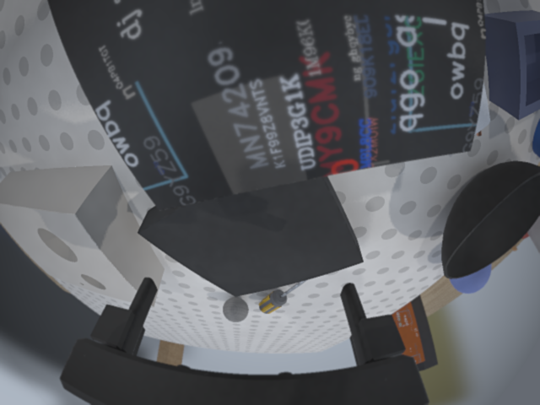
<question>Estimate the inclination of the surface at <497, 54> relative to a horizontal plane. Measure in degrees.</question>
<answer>90°</answer>
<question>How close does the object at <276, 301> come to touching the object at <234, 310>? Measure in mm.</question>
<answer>15 millimetres</answer>
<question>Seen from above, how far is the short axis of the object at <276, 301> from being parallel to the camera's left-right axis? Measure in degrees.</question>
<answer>26°</answer>
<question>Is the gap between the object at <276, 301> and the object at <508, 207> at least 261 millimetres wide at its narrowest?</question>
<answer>no</answer>
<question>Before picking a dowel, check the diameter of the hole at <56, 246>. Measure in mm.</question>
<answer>49 millimetres</answer>
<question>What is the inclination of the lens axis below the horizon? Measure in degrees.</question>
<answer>47°</answer>
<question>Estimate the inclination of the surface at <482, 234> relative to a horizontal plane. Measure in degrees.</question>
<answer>50°</answer>
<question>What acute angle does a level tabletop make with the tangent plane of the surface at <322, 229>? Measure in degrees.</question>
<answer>0°</answer>
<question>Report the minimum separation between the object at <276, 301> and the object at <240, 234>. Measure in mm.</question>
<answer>20 millimetres</answer>
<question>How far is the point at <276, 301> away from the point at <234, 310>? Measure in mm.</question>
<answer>59 millimetres</answer>
